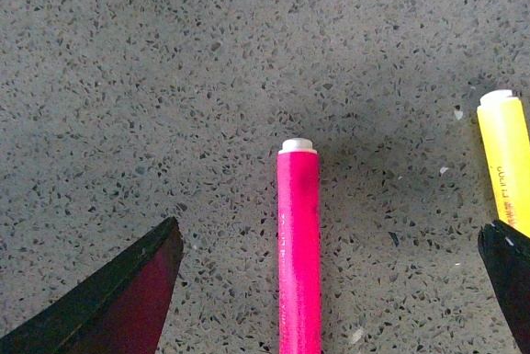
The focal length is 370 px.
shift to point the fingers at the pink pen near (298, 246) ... Left 0.6 cm / down 2.6 cm
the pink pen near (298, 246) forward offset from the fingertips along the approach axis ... 1.9 cm
